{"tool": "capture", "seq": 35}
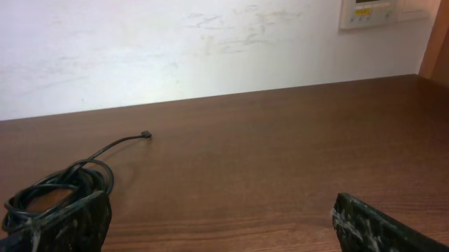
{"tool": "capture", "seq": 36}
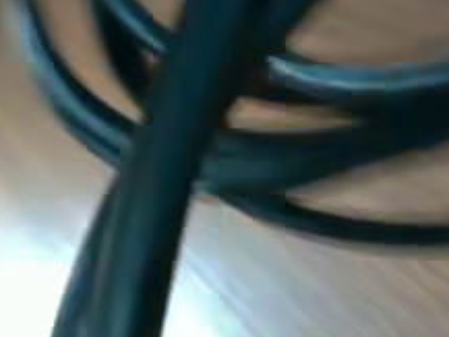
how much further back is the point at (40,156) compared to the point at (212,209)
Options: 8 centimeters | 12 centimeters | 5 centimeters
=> 12 centimeters
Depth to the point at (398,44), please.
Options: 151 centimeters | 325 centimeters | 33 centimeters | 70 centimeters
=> 33 centimeters
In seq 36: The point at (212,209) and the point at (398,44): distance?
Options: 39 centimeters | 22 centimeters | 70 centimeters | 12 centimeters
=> 12 centimeters
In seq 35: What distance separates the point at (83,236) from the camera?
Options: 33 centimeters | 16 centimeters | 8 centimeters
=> 8 centimeters
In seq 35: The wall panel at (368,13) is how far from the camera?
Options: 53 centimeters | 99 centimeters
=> 53 centimeters
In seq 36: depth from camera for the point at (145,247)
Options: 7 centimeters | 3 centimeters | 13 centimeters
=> 7 centimeters
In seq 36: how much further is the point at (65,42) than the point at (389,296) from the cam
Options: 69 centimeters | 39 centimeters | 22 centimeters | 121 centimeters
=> 22 centimeters
